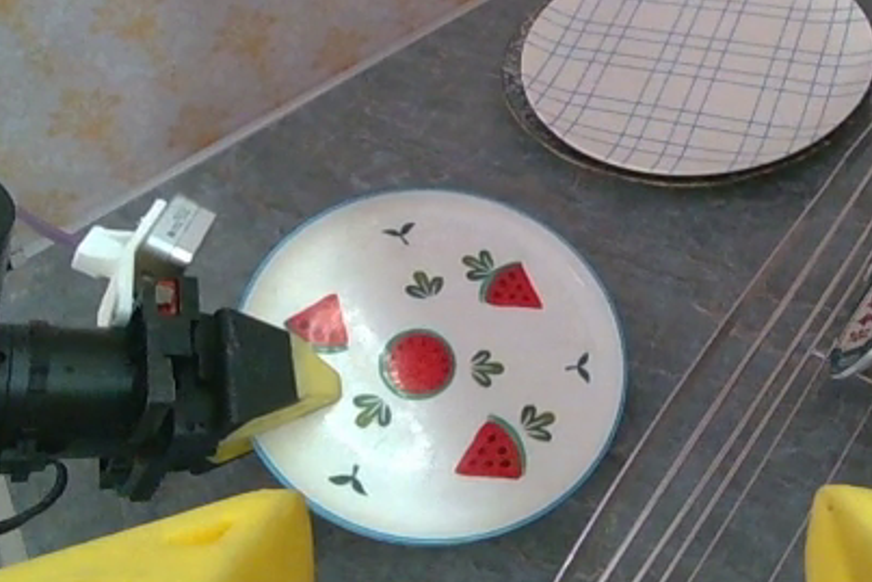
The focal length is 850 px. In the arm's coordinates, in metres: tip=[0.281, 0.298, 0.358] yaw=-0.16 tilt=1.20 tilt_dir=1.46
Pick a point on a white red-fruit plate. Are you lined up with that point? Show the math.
White red-fruit plate: pixel (468, 329)
Going straight down, the gripper lands: below the picture
Error right in the picture ≈ -0.089 m
Error up in the picture ≈ 0.235 m
Picture right, in the arm's axes = (cos(yaw), sin(yaw)) = (cos(-0.16), sin(-0.16)) = (0.987, -0.159)
Picture up, in the arm's axes = (-sin(yaw), cos(yaw)) = (0.159, 0.987)
Move = error right * picture right + error up * picture up = -0.089 * (0.987, -0.159) + 0.235 * (0.159, 0.987) = (-0.050, 0.246) m
Goal = tip + move = (0.281, 0.298) + (-0.050, 0.246) = (0.231, 0.544) m
Length of the move = sqrt((-0.050)^2 + 0.246^2) = 0.251 m
Lined up (within 0.02 m)? 0.251 >= 0.02, so no
